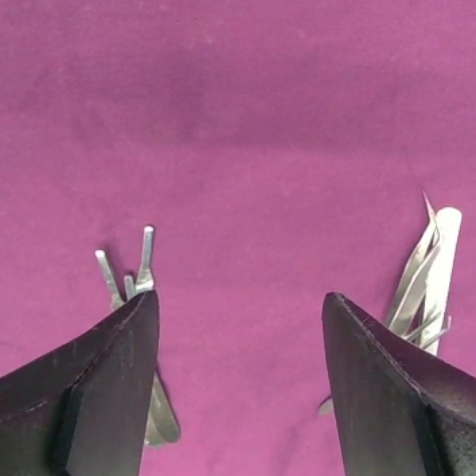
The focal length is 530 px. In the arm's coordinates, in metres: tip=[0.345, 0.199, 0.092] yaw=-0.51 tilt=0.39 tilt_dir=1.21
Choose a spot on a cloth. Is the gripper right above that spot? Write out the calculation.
Cloth: at (38, 84)
Going straight down, the gripper lands at: (253, 192)
Error right in the image: about -0.081 m
Error up in the image: about 0.045 m
Image right, in the arm's axes = (cos(yaw), sin(yaw)) = (cos(-0.51), sin(-0.51)) = (0.873, -0.488)
Image up, in the arm's axes = (-sin(yaw), cos(yaw)) = (0.488, 0.873)
Move = error right * image right + error up * image up = -0.081 * (0.873, -0.488) + 0.045 * (0.488, 0.873) = (-0.049, 0.079) m
Target = tip + move = (0.345, 0.199) + (-0.049, 0.079) = (0.296, 0.278) m
Length of the move = sqrt((-0.049)^2 + 0.079^2) = 0.093 m
Lined up (within 0.02 m)? 0.093 >= 0.02, so no
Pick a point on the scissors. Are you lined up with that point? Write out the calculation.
Scissors: at (163, 429)
Going straight down, the gripper lands at: (253, 192)
Error right in the image: about -0.051 m
Error up in the image: about -0.149 m
Image right, in the arm's axes = (cos(yaw), sin(yaw)) = (cos(-0.51), sin(-0.51)) = (0.873, -0.488)
Image up, in the arm's axes = (-sin(yaw), cos(yaw)) = (0.488, 0.873)
Move = error right * image right + error up * image up = -0.051 * (0.873, -0.488) + (-0.149) * (0.488, 0.873) = (-0.117, -0.105) m
Target = tip + move = (0.345, 0.199) + (-0.117, -0.105) = (0.228, 0.094) m
Length of the move = sqrt((-0.117)^2 + (-0.105)^2) = 0.157 m
Lined up (within 0.02 m)? 0.157 >= 0.02, so no
